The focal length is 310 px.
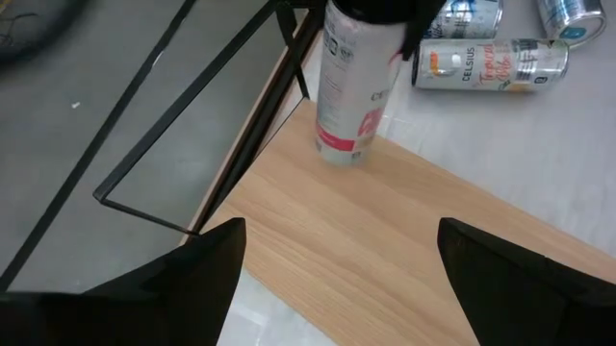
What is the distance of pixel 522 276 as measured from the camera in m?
0.068

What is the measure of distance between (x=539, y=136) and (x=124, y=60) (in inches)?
72.46

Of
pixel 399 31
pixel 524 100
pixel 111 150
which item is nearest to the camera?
pixel 399 31

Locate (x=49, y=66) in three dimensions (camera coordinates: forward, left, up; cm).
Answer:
(169.1, 143.4, 60.0)

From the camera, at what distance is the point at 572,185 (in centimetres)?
33.1

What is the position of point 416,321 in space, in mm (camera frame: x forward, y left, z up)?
(266, -90, -125)

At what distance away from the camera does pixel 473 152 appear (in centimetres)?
36.2

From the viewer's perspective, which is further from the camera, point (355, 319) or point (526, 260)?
point (355, 319)

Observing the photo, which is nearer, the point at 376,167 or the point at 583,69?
the point at 376,167

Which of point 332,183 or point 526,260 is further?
point 332,183

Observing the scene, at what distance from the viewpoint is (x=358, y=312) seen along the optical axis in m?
0.273

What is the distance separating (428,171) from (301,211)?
135 millimetres

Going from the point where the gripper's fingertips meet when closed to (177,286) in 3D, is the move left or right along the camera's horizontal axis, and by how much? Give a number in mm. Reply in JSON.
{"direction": "left", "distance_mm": 37}

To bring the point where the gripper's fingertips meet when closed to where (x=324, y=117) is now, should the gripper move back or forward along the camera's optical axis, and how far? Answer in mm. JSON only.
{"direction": "forward", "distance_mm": 139}

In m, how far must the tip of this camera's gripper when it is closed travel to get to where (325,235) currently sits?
0.199

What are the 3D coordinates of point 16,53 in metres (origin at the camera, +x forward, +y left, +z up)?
(1.786, 1.699, 0.710)

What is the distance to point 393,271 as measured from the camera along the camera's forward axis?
0.284m

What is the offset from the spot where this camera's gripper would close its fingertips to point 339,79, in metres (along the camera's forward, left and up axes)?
(0.095, -0.009, 0.082)

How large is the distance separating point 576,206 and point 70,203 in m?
1.723

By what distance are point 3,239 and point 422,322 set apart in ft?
5.970

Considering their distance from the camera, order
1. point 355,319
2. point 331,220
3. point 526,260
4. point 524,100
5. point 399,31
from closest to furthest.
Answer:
point 526,260 → point 399,31 → point 355,319 → point 331,220 → point 524,100

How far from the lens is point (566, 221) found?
0.319 m

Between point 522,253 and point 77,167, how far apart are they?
1.744 m

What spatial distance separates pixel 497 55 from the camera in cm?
34.2

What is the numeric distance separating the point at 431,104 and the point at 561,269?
1.170 feet

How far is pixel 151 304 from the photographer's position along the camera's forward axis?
55mm

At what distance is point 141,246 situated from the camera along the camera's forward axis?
125.6 centimetres
